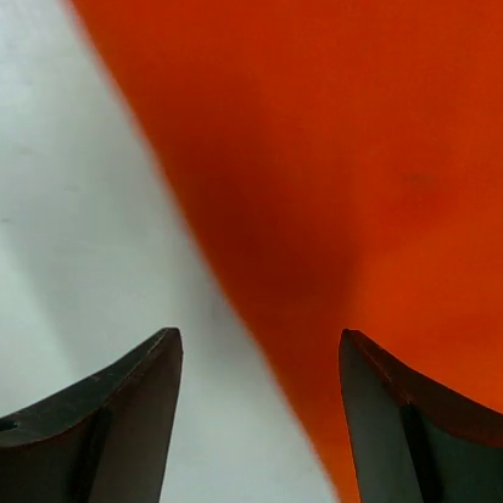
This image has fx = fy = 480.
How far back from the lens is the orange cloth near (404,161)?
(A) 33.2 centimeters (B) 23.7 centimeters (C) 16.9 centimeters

C

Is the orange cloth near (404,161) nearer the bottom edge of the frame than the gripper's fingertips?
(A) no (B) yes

A

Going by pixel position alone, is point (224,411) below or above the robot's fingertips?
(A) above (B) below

B

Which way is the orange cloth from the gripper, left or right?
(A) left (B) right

B

